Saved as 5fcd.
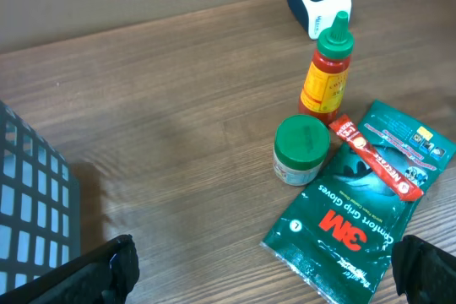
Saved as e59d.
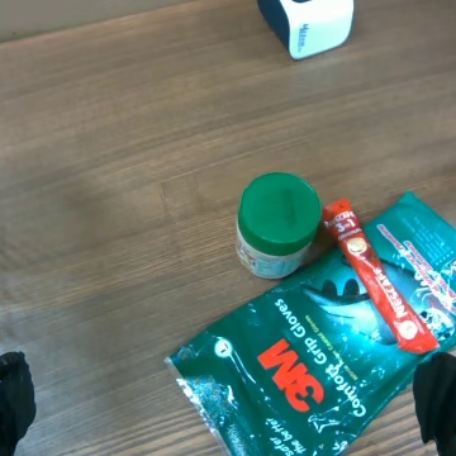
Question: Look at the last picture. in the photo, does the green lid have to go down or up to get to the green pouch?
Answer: down

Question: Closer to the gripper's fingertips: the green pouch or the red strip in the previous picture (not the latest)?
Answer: green pouch

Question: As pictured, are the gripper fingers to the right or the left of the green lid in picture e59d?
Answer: left

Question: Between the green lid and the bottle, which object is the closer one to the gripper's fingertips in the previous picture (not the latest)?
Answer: green lid

